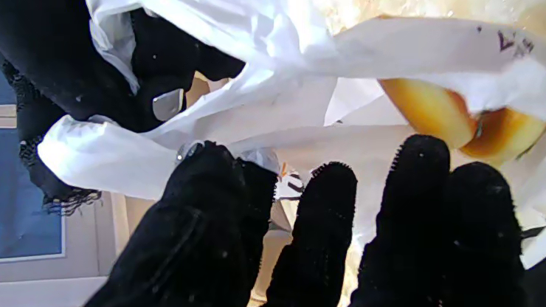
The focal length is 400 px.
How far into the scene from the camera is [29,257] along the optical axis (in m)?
0.478

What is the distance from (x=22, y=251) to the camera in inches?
19.00

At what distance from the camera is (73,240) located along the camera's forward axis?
511mm

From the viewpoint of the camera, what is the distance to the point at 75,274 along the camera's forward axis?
18.86 inches

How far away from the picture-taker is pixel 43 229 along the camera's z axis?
513 mm

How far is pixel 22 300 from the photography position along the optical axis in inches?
17.14

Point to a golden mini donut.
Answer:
(462, 122)
